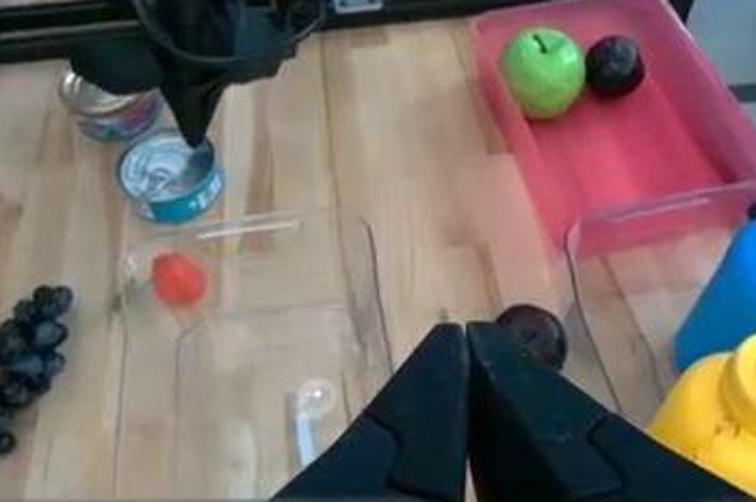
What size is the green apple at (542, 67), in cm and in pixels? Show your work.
Actual size ≈ 7.8 cm
Edge pixels: (520, 33), (568, 105)
Size in the image = √((568 − 520)² + (105 − 33)²) = 87 px
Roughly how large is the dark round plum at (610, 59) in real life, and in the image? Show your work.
Actual size ≈ 5.3 cm
Edge pixels: (604, 40), (622, 93)
Size in the image = √((622 − 604)² + (93 − 40)²) = 56 px
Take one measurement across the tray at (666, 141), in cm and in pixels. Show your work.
Actual size ≈ 19.8 cm
Edge pixels: (503, 134), (716, 73)
Size in the image = √((716 − 503)² + (134 − 73)²) = 222 px
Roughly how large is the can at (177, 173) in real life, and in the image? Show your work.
Actual size ≈ 8.0 cm
Edge pixels: (125, 191), (217, 160)
Size in the image = √((217 − 125)² + (191 − 160)²) = 97 px
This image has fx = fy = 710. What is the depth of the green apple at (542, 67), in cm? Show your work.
Distance = focal length × actual size / size in the image = 710 × 7.8 / 87 = 63.7 cm
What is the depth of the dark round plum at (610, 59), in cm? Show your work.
Distance = focal length × actual size / size in the image = 710 × 5.3 / 56 = 67.2 cm
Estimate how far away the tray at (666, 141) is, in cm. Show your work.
Distance = focal length × actual size / size in the image = 710 × 19.8 / 222 = 63.3 cm
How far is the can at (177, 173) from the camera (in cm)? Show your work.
Distance = focal length × actual size / size in the image = 710 × 8.0 / 97 = 58.6 cm
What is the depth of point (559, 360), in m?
0.490
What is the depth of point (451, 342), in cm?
9.6
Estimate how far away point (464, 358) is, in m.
0.091
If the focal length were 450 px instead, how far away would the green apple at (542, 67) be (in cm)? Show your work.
Distance = focal length × actual size / size in the image = 450 × 7.8 / 87 = 40.3 cm
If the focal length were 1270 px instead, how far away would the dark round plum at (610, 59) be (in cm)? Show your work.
Distance = focal length × actual size / size in the image = 1270 × 5.3 / 56 = 120.2 cm
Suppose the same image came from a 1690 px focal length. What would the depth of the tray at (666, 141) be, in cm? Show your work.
Distance = focal length × actual size / size in the image = 1690 × 19.8 / 222 = 150.7 cm
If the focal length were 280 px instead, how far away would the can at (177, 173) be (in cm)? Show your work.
Distance = focal length × actual size / size in the image = 280 × 8.0 / 97 = 23.1 cm
